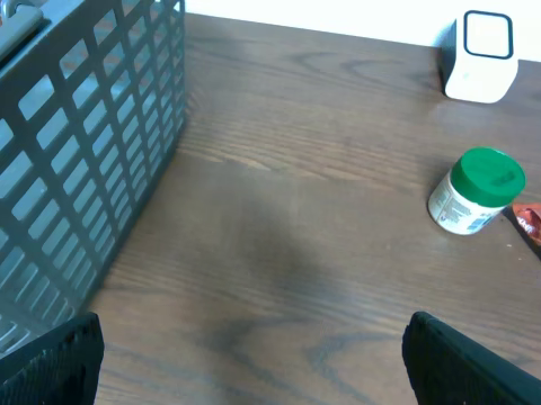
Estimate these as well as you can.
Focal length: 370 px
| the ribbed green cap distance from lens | 37.1 cm |
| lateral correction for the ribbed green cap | right |
